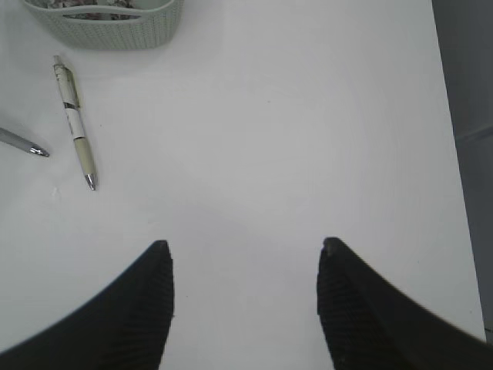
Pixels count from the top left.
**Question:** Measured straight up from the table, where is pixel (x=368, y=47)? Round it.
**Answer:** It's 0 centimetres up.

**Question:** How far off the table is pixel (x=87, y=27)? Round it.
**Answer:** Its height is 6 centimetres.

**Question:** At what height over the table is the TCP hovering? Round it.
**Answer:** I'd estimate 28 centimetres.

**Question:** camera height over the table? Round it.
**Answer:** The camera is at 41 centimetres.

